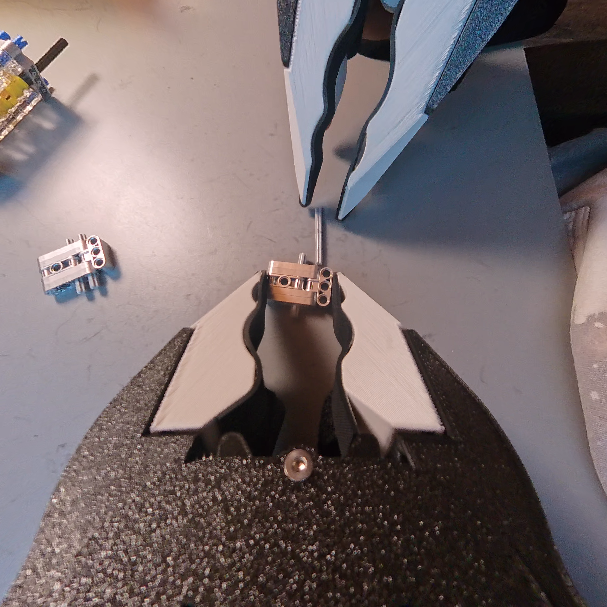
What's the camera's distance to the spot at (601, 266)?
Approximately 13.3 centimeters
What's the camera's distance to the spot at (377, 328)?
Approximately 9.5 centimeters
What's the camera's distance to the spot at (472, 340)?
Approximately 14.3 centimeters
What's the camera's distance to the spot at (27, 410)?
Approximately 13.8 centimeters
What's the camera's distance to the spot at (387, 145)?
Approximately 12.5 centimeters
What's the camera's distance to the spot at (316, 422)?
Approximately 13.4 centimeters
